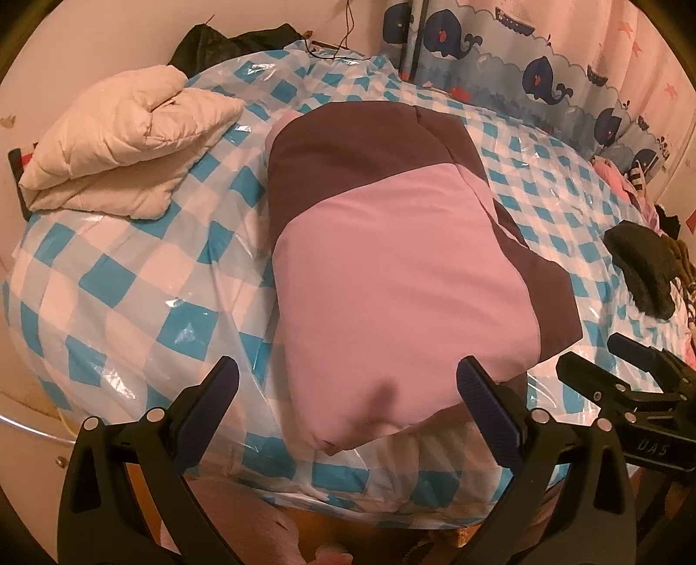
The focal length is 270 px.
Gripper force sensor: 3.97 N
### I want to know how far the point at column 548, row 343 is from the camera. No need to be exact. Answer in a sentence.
The camera sees the point at column 548, row 343 at a depth of 18 centimetres.

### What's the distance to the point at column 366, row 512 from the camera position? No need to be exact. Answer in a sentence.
The point at column 366, row 512 has a depth from the camera of 26 centimetres.

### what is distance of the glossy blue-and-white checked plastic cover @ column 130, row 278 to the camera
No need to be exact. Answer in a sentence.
Looking through the camera, the glossy blue-and-white checked plastic cover @ column 130, row 278 is about 24 centimetres away.

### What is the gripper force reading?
The gripper force reading is 3.97 N.

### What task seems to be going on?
Probably folding a garment or cloth

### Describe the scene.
A pink and dark brown piece of fabric or clothing lies on a surface covered with blue-and-white checked plastic. A folded cream padded item sits at the left, and a curtain with whales and boats hangs at the back. Dark gripper fingers are visible in the foreground, with another dark device at the right.

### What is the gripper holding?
Nothing, it looks open and empty

